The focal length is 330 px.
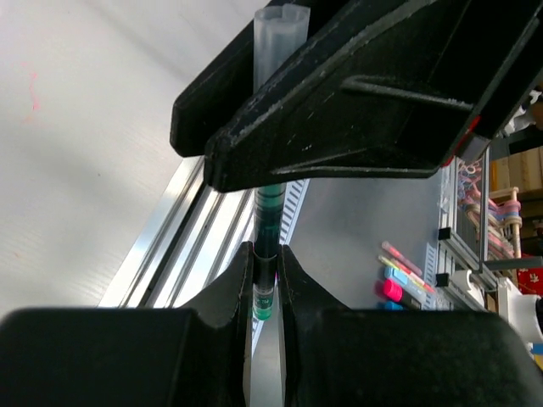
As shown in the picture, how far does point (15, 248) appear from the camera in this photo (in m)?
0.259

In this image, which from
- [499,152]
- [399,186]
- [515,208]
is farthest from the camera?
[499,152]

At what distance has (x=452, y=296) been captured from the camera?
27.40 inches

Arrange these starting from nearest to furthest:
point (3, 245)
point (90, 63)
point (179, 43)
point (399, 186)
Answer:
1. point (3, 245)
2. point (90, 63)
3. point (179, 43)
4. point (399, 186)

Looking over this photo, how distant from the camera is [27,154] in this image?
27.8 centimetres

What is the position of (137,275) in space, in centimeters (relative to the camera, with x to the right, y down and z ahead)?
(-12.9, 6.6, 31.5)

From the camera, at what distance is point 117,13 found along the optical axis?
360mm

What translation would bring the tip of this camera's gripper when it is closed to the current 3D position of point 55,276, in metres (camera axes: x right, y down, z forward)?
(-0.178, 0.039, 0.122)

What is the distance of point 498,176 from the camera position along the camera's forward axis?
3.546m

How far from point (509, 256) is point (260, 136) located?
2.393 m

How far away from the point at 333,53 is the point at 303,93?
0.034 ft

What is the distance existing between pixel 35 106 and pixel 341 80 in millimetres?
318

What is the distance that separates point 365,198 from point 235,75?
1.740ft

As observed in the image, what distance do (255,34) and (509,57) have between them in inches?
2.73

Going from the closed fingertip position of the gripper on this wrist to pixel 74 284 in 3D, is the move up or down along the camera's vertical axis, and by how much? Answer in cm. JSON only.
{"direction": "down", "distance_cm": 4.7}

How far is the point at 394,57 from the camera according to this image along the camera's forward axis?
80 mm

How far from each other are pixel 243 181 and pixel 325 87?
1.04 inches

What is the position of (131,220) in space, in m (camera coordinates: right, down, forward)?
(-0.137, 0.013, 0.322)

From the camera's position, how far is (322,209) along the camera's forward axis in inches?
19.76

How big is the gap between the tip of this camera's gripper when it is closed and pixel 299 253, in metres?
0.309

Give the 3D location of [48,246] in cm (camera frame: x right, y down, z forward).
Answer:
(-18.7, 3.3, 27.3)

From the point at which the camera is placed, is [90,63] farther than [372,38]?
Yes

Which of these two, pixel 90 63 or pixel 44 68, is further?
pixel 90 63

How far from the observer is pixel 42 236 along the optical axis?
0.272 m

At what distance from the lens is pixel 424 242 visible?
2.240 ft

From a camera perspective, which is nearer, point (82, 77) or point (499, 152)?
point (82, 77)

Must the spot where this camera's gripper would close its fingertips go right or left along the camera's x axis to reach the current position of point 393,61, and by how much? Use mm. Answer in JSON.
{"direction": "right", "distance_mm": 32}
